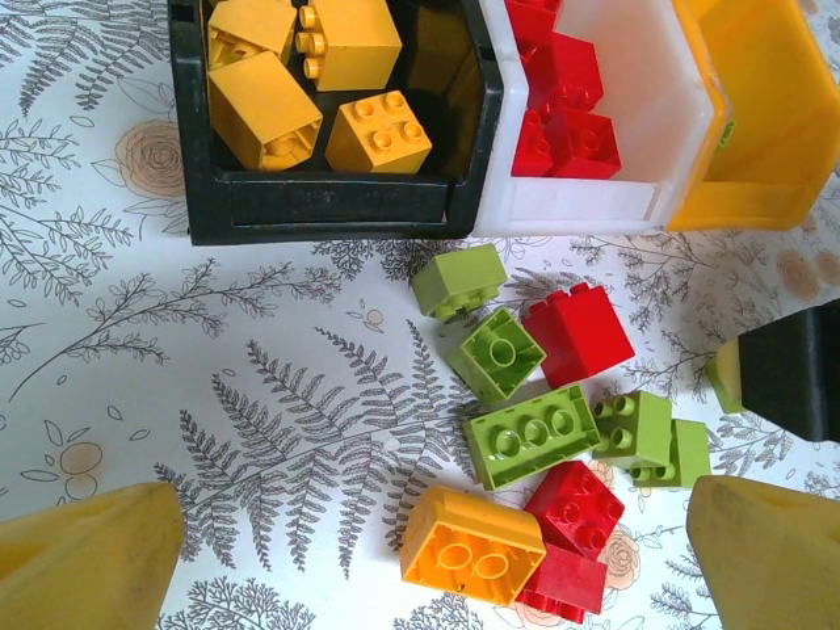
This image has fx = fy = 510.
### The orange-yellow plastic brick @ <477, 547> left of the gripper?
No.

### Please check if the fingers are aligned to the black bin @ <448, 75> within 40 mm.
No.

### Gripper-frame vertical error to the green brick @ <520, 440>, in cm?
It's 8.0 cm down in the gripper's frame.

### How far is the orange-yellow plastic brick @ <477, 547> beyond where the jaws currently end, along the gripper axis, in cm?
That'd be 7.0 cm.

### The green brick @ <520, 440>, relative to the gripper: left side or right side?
The answer is right.

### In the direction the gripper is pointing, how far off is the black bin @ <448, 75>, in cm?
18.0 cm in the pointing direction.

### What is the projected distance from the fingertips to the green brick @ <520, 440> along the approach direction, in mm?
Approximately 115 mm.

